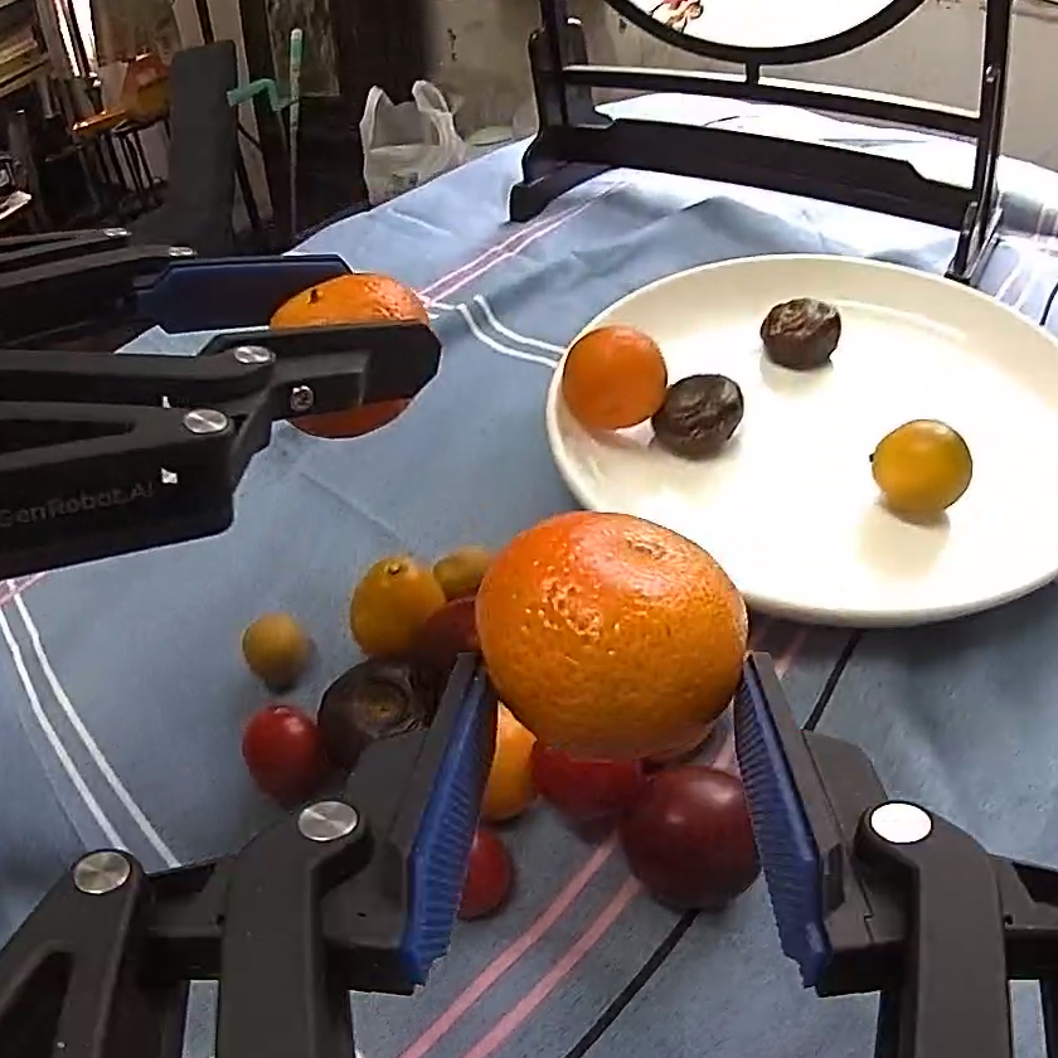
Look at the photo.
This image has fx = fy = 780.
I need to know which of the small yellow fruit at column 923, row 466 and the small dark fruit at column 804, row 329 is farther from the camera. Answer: My answer is the small dark fruit.
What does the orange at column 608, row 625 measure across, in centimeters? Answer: Close to 4.1 centimeters.
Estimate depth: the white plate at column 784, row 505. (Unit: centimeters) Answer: Approximately 31.6 centimeters.
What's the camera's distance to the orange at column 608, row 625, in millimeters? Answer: The depth is 109 millimeters.
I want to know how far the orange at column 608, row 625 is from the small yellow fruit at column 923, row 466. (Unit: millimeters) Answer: roughly 211 millimeters
